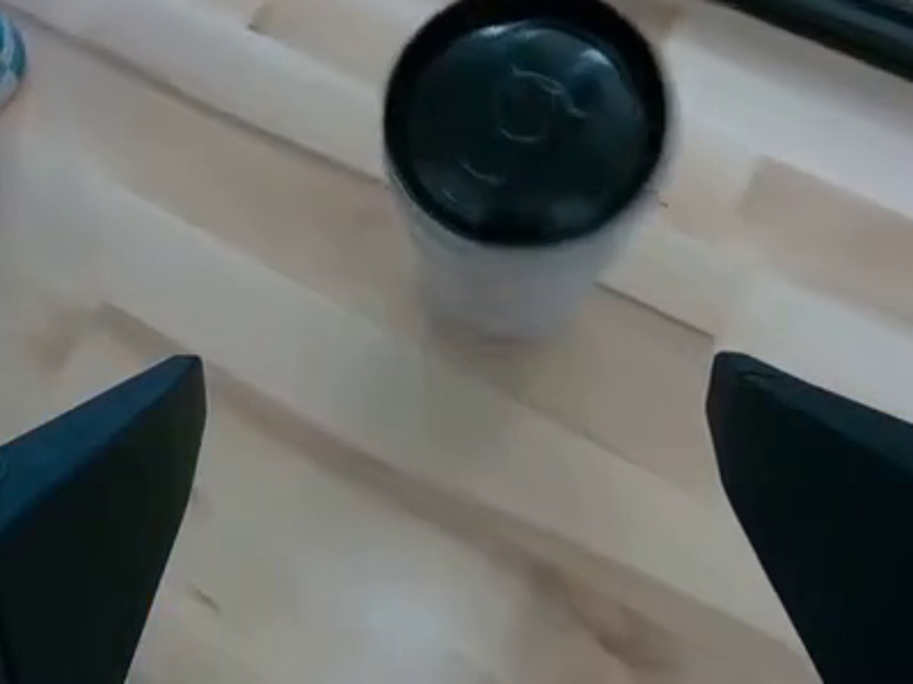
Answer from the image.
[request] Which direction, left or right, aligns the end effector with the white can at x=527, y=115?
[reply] Right
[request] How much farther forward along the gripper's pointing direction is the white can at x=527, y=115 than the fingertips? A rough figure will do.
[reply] Approximately 5 centimetres
